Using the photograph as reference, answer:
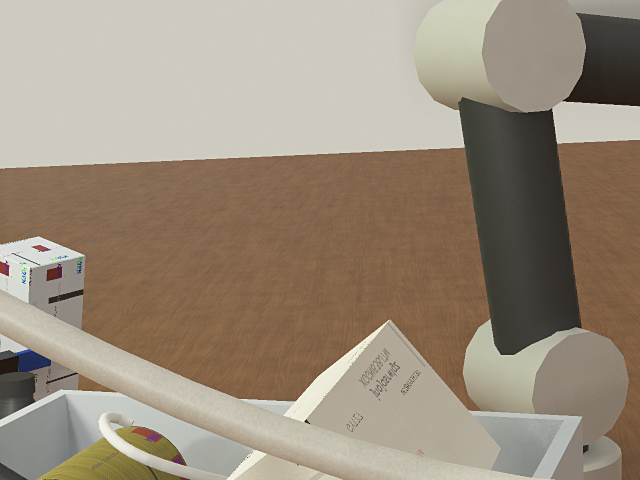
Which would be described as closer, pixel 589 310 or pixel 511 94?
pixel 511 94

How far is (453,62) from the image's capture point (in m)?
1.103

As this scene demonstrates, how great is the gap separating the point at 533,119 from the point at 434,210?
85.18 inches

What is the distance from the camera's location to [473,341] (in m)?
1.221

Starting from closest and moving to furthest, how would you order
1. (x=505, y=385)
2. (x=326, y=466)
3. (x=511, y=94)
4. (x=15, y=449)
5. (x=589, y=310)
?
(x=326, y=466) → (x=15, y=449) → (x=511, y=94) → (x=505, y=385) → (x=589, y=310)

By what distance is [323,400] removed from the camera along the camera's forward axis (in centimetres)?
66.3

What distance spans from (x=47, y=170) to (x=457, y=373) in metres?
3.785

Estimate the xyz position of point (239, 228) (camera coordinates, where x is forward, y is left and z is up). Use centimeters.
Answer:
(311.2, 19.9, 2.8)

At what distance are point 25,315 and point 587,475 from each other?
0.889 metres

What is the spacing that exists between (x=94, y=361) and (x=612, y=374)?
89.5 cm

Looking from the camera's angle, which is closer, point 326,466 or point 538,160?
point 326,466

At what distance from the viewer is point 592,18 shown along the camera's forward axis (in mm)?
1156

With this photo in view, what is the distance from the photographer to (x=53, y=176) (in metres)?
4.856

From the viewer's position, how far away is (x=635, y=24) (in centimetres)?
117.5

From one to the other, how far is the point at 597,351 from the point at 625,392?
53 mm

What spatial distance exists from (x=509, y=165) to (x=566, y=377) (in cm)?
19.9

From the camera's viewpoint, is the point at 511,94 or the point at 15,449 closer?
the point at 15,449

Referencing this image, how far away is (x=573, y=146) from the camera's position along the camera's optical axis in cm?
503.8

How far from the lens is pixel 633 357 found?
5.455ft

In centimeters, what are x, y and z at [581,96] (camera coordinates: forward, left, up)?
(115.9, -24.1, 13.2)

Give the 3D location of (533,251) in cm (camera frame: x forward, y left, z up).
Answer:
(112.8, -19.2, -1.0)

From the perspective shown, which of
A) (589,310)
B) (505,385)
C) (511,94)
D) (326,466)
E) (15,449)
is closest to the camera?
(326,466)

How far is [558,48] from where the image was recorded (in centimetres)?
109.1
